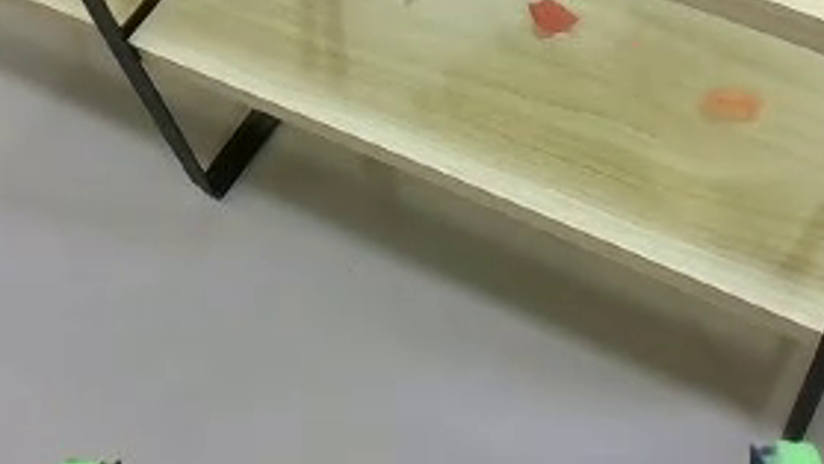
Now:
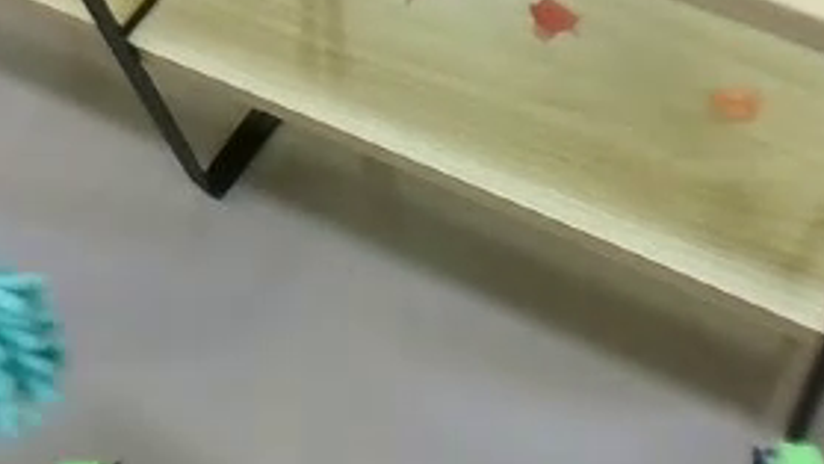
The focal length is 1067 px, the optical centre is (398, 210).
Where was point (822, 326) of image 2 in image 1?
[820, 325]
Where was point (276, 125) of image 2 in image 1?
[275, 126]
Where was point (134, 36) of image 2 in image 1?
[134, 37]
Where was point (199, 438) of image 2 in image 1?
[199, 438]
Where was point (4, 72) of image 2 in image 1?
[5, 72]
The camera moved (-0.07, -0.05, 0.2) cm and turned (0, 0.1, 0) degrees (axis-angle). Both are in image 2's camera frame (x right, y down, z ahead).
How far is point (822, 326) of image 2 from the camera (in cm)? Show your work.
Match in image 1: (820, 325)
Lens distortion: too large to triangulate
Depth ≈ 41.8 cm
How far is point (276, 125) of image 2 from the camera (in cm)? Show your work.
Match in image 1: (275, 126)
Lens distortion: small
With the camera's turn undone = (275, 126) rotated by (0, -0.1, 0) degrees = (273, 126)
Parallax in x = 273 − 276 = -3 px, too small to triangulate
Depth ≈ 73.0 cm
